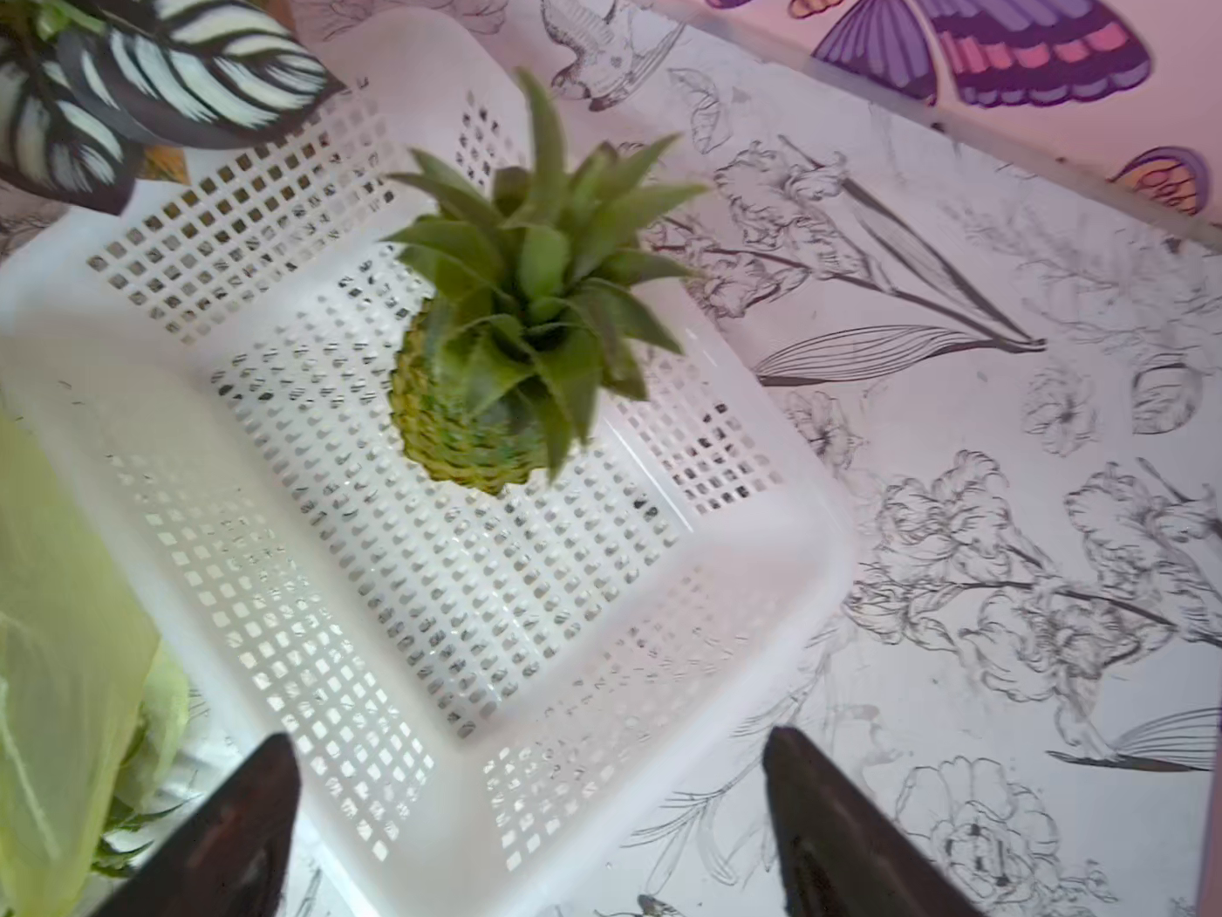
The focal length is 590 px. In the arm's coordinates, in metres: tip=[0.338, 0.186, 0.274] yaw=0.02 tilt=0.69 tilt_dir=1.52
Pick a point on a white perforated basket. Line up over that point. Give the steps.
White perforated basket: pixel (435, 647)
Spot straight below the gripper: (509, 630)
Offset right in the image ~ -0.042 m
Offset up in the image ~ -0.009 m
Image right, in the arm's axes = (cos(yaw), sin(yaw)) = (cos(0.02), sin(0.02)) = (1.000, 0.020)
Image up, in the arm's axes = (-sin(yaw), cos(yaw)) = (-0.020, 1.000)
Move = offset right * image right + offset up * image up = -0.042 * (1.000, 0.020) + (-0.009) * (-0.020, 1.000) = (-0.042, -0.010) m
Goal = tip + move = (0.338, 0.186) + (-0.042, -0.010) = (0.296, 0.176) m
Distance to move = sqrt((-0.042)**2 + (-0.010)**2) = 0.043 m
Lined up before moving (within 0.02 m)? 0.043 >= 0.02, so no
